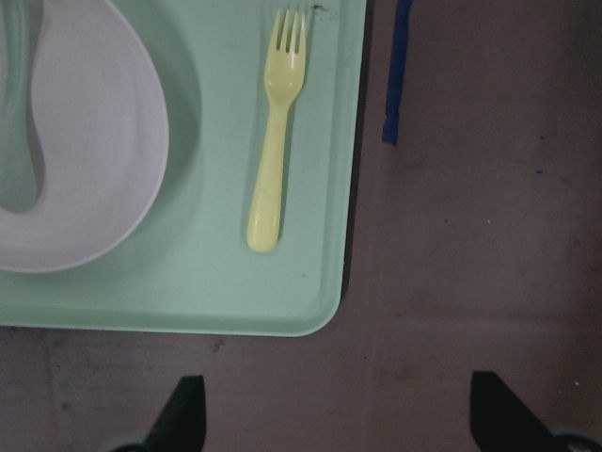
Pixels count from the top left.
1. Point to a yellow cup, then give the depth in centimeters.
The camera can't see the yellow cup from here.
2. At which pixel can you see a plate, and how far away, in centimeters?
column 84, row 142, 29.0 cm
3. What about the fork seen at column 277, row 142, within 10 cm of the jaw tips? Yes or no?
No.
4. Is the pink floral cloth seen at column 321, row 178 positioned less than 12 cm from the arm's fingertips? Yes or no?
I can't find the pink floral cloth in this picture.
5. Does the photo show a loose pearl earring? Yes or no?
No.
